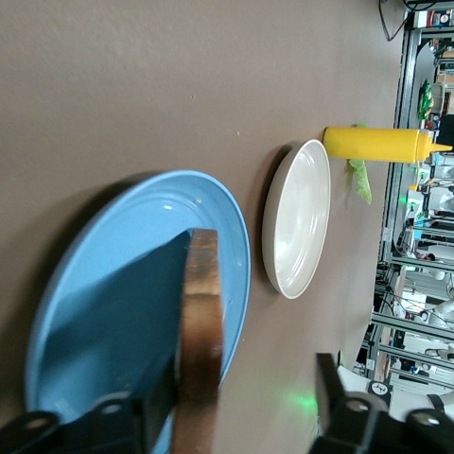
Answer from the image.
The side offset from the fingertips to the blue plate located at [107, 319] works out to 8.5 cm to the left.
Looking through the wrist camera, the vertical separation between the gripper's forward line and the blue plate located at [107, 319] is 0.6 cm up.
The blue plate located at [107, 319] lies ahead of the gripper tips, along the gripper axis, by 5.2 cm.
